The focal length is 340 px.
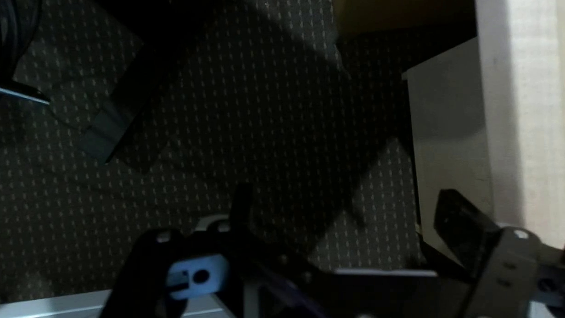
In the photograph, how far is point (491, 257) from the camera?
98 mm

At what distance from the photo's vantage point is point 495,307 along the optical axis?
0.075 m

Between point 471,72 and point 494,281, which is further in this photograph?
point 471,72

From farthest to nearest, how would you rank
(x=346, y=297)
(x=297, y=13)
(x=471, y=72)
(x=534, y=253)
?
(x=297, y=13)
(x=471, y=72)
(x=534, y=253)
(x=346, y=297)

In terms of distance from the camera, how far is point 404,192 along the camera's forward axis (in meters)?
0.836

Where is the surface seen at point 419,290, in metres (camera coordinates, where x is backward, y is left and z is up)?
(-0.091, -0.037, -0.036)

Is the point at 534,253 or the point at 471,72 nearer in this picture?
the point at 534,253

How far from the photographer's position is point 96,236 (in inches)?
33.12

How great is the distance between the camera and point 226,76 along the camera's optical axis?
0.818 meters

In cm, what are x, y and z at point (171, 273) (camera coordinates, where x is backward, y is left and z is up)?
(-9.7, 3.2, -3.3)

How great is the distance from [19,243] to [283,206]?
650 millimetres

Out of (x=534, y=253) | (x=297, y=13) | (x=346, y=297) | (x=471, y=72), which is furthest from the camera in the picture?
(x=297, y=13)

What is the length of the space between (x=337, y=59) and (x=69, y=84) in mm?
645

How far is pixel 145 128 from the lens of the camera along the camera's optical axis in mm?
824

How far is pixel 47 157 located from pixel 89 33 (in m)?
0.314

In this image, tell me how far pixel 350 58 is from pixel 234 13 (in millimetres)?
301

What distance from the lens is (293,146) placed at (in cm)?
82.9

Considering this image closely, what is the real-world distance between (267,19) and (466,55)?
1.539 ft

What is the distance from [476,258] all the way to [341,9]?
25.32 inches

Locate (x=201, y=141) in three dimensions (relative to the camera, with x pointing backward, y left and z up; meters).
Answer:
(-0.828, 0.199, 0.043)

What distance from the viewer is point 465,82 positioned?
0.525 meters

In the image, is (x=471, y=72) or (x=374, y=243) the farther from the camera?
(x=374, y=243)

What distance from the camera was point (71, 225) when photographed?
837mm
